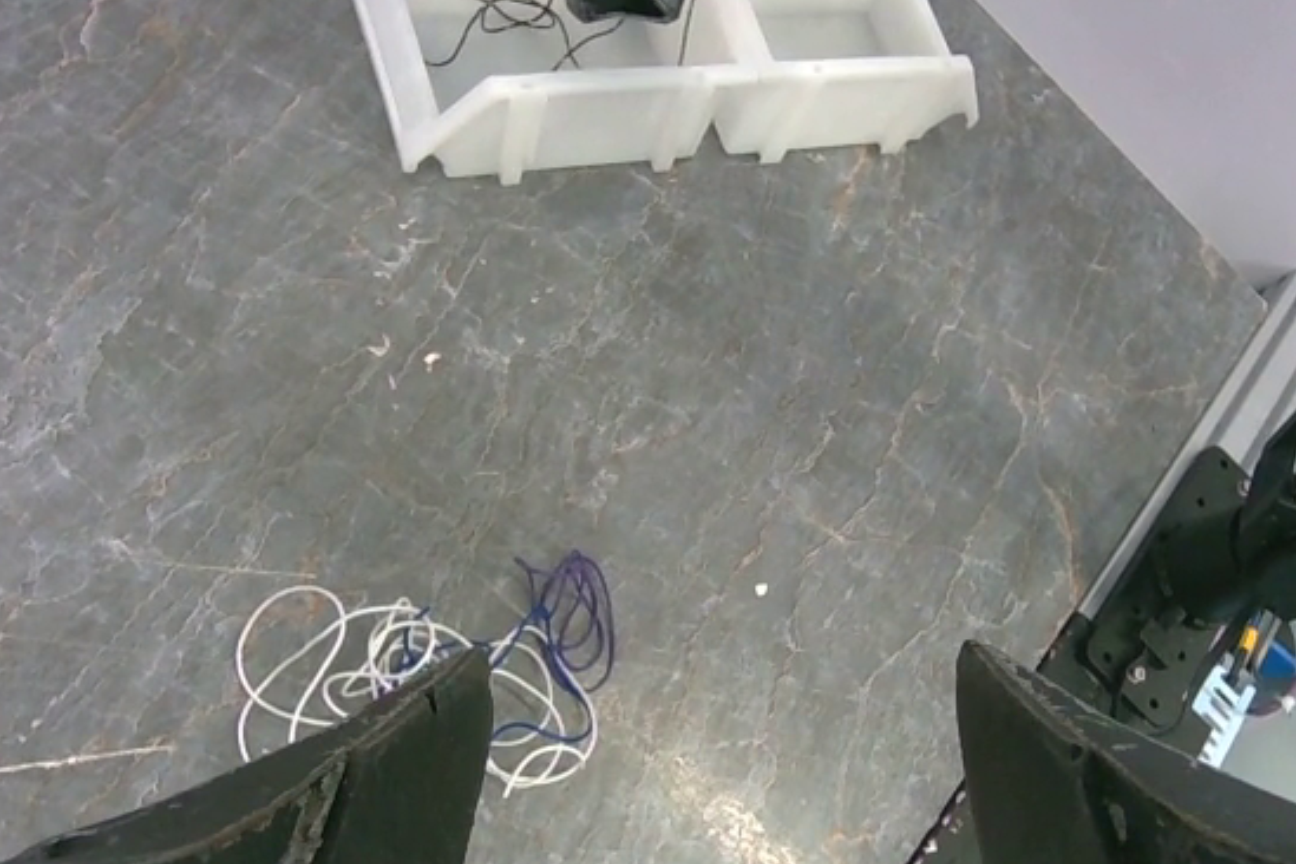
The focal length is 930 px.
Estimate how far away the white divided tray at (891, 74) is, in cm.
52.4
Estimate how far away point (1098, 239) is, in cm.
64.9
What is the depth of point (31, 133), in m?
0.424
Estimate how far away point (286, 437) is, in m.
0.426
